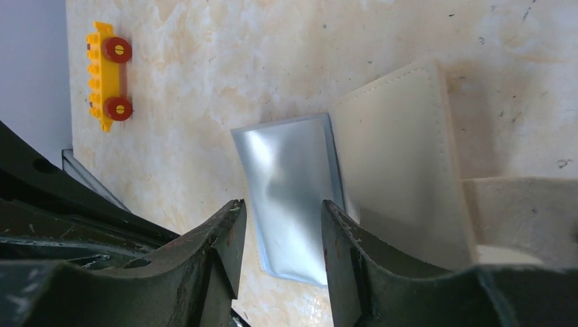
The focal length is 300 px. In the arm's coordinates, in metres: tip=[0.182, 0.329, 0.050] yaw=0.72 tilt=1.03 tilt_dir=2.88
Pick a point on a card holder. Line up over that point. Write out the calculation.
Card holder: pixel (361, 184)
Going straight down, the gripper lands at: (309, 199)
Error right in the picture ~ 0.026 m
Error up in the picture ~ 0.010 m
Picture right, in the arm's axes = (cos(yaw), sin(yaw)) = (cos(0.72), sin(0.72)) = (0.752, 0.659)
Picture up, in the arm's axes = (-sin(yaw), cos(yaw)) = (-0.659, 0.752)
Move = error right * picture right + error up * picture up = 0.026 * (0.752, 0.659) + 0.010 * (-0.659, 0.752) = (0.013, 0.025) m
New position = tip + move = (0.182, 0.329) + (0.013, 0.025) = (0.195, 0.354) m
Distance to move = sqrt(0.013**2 + 0.025**2) = 0.028 m
Lined up before the move (within 0.02 m)? 0.028 >= 0.02, so no
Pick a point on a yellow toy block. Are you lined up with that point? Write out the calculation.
Yellow toy block: pixel (109, 75)
Going straight down, the gripper lands at: (309, 199)
Error right in the picture ~ -0.273 m
Error up in the picture ~ 0.105 m
Picture right, in the arm's axes = (cos(yaw), sin(yaw)) = (cos(0.72), sin(0.72)) = (0.752, 0.659)
Picture up, in the arm's axes = (-sin(yaw), cos(yaw)) = (-0.659, 0.752)
Move = error right * picture right + error up * picture up = -0.273 * (0.752, 0.659) + 0.105 * (-0.659, 0.752) = (-0.274, -0.101) m
New position = tip + move = (0.182, 0.329) + (-0.274, -0.101) = (-0.092, 0.228) m
Distance to move = sqrt((-0.274)**2 + (-0.101)**2) = 0.292 m
Lined up (within 0.02 m)? 0.292 >= 0.02, so no
